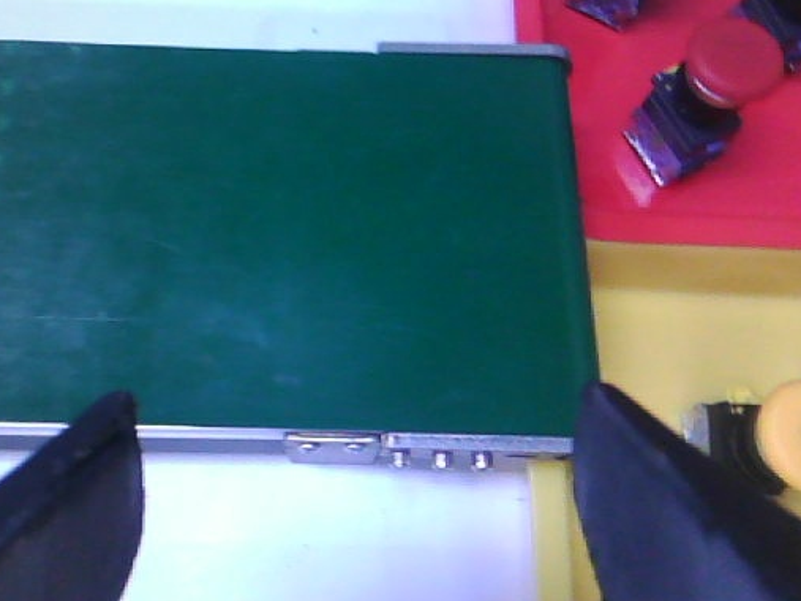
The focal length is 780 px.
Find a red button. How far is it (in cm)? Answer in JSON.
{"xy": [733, 59], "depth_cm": 30.7}
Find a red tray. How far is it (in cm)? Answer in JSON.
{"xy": [787, 188], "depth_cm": 37.3}
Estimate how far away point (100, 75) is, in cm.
30.2
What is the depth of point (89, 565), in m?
0.09
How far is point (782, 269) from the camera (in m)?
0.34
